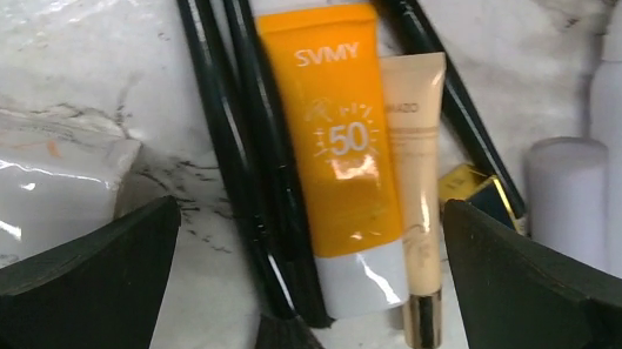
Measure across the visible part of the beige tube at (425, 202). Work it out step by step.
Actual span: about 12.5 cm
Endpoints: (412, 55), (438, 347)
Span in pixels = sqrt((438 - 412)^2 + (347 - 55)^2) = 293 px
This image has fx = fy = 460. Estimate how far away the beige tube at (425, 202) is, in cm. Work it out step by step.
Depth = focal length * actual span / span in pixels = 460 * 12.5 / 293 = 19.6 cm
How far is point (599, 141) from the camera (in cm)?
20.2
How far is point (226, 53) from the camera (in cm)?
15.9
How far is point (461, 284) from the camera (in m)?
0.13
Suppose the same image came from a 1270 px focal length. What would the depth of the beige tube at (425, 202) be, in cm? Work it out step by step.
Depth = focal length * actual span / span in pixels = 1270 * 12.5 / 293 = 54.2 cm
